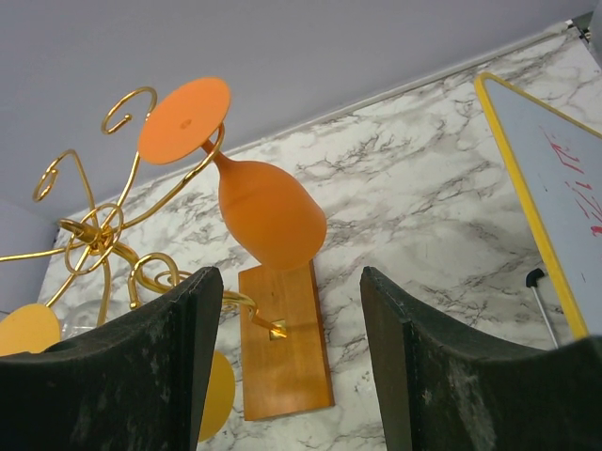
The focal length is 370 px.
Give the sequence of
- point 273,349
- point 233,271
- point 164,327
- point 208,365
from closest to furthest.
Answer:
point 164,327
point 208,365
point 273,349
point 233,271

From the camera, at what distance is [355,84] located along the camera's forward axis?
2.127ft

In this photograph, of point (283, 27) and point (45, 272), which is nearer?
point (283, 27)

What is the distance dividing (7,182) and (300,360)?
2.558 ft

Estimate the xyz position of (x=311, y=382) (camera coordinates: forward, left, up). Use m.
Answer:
(0.457, -0.010, -0.193)

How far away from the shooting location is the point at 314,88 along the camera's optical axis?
650mm

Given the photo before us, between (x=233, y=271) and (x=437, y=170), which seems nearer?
(x=437, y=170)

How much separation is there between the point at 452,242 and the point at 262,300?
0.276 metres

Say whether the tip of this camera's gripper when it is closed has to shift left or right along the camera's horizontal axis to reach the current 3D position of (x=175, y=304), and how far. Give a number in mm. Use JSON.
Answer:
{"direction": "left", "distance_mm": 29}

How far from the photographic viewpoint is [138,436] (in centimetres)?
7.6

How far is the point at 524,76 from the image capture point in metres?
0.546

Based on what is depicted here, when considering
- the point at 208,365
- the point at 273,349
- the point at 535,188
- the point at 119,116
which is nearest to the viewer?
the point at 208,365

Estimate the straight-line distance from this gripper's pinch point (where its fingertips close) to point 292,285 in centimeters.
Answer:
38.7

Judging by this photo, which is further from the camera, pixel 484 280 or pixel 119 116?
pixel 119 116

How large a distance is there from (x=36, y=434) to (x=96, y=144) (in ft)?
2.604

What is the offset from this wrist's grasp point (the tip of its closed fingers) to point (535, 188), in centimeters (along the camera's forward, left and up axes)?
(8.9, -15.7, 4.6)

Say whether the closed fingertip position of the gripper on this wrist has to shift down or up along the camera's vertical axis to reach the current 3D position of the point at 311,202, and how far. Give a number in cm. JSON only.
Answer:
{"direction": "up", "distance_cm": 4.3}

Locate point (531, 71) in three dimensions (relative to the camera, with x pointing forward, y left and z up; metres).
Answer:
(0.544, -0.341, 0.234)

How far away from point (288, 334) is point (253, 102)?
413 millimetres

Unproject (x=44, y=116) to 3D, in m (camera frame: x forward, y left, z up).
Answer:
(0.656, 0.467, 0.201)

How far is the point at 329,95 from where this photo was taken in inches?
26.17

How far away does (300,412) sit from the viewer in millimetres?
453

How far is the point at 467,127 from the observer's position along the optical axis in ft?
1.799

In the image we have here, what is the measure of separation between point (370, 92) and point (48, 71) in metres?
0.531

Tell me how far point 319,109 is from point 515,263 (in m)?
0.427

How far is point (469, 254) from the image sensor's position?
1.532 feet

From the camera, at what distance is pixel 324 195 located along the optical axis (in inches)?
23.75
